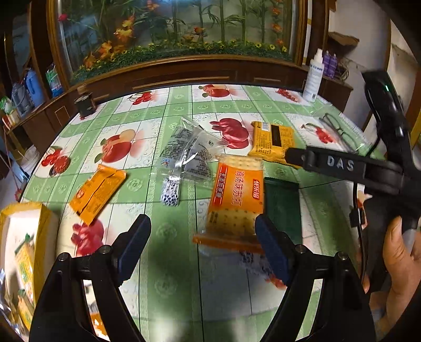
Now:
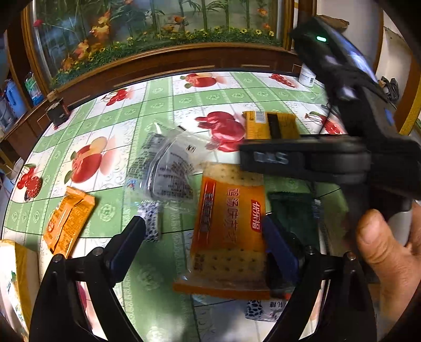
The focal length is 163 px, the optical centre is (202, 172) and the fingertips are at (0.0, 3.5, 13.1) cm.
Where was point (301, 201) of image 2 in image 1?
[289, 187]
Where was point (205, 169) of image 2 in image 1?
[220, 158]
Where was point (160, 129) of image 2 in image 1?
[186, 126]
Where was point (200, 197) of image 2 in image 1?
[216, 176]
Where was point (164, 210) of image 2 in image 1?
[182, 184]
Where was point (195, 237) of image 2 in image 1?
[212, 200]
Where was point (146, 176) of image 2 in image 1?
[180, 157]
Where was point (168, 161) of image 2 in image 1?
[197, 148]
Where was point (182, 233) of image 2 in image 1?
[195, 201]
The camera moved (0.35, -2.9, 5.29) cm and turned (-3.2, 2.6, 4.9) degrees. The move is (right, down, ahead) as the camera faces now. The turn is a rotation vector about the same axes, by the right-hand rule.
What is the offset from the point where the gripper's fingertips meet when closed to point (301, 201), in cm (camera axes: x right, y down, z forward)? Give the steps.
In image 1: (289, 187)
Lens distortion: too large to triangulate
Depth by eye: about 13.5 cm
Right of the camera: about 9.7 cm
Down from the camera: about 2.8 cm
Offset = (right, down, depth) - fingertips = (9.7, 2.8, 13.5) - (0.0, 3.5, 13.1) = (9.7, -0.7, 0.4) cm
If I closed now, would that point be between the fingertips? no
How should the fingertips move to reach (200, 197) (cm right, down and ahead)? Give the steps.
In image 1: (216, 176)
Lens distortion: small
With the camera's turn undone = (216, 176) rotated by (3.2, -2.6, -4.9) degrees = (208, 166)
Shift in y = 166 - 197 = -31 px
Pixels from centre = 166 - 172 = -6 px
Depth = (focal length * move down - pixels from centre * move ahead) / shift = (163 * (-2.9) - (-6) * 5.29) / (-31) = (-472.7 - (-31.74)) / (-31) = -440.96 / (-31) = 14.2 cm
Right of the camera = (x - centre x) * depth / focal length = (200 - 202) * 14.2 / 163 = -0.2 cm
Down from the camera = (y - centre y) * depth / focal length = (197 - 172) * 14.2 / 163 = 2.2 cm
Offset = (right, down, depth) - fingertips = (-0.2, 2.2, 14.2) - (0.0, 3.5, 13.1) = (-0.2, -1.3, 1.1) cm
If I closed now, would that point be between the fingertips? maybe
